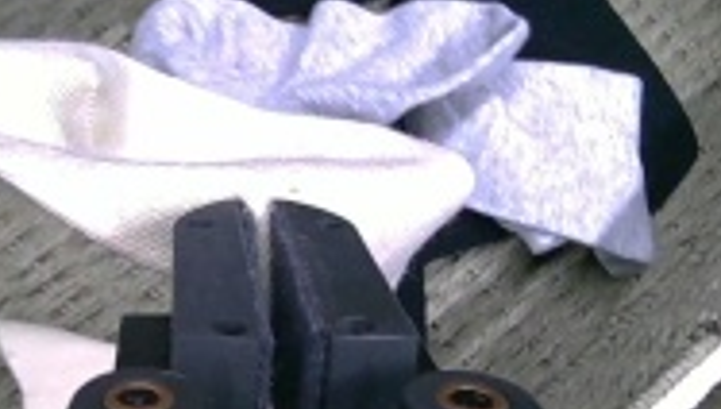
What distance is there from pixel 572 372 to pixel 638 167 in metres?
0.079

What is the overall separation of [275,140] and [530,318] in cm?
19.8

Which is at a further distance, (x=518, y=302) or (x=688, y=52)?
(x=688, y=52)

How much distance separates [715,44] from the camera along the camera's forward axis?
382 millimetres

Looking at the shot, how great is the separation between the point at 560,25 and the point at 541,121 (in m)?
0.054

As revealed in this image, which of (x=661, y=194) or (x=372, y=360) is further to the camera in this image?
(x=661, y=194)

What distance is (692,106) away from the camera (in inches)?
14.65

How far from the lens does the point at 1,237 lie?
288mm

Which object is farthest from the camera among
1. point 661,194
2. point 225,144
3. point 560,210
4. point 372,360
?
point 661,194

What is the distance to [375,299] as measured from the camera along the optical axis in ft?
0.300

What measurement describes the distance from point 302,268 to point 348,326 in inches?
0.59

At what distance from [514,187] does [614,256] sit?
5.2cm

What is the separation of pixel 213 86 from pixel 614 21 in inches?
6.66

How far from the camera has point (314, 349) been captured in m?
0.085

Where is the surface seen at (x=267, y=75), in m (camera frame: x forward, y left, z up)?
(0.308, 0.034, 0.047)

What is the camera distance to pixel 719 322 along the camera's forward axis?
277mm

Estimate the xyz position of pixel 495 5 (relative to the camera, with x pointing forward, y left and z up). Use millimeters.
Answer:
(340, -49, 75)

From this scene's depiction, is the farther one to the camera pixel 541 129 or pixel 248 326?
pixel 541 129

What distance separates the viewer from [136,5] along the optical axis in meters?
0.320

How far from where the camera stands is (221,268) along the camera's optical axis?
0.097 m

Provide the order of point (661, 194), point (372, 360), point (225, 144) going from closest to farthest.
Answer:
1. point (372, 360)
2. point (225, 144)
3. point (661, 194)

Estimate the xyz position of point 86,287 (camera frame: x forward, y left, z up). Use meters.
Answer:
(0.293, 0.100, -0.030)

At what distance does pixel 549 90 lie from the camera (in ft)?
1.092
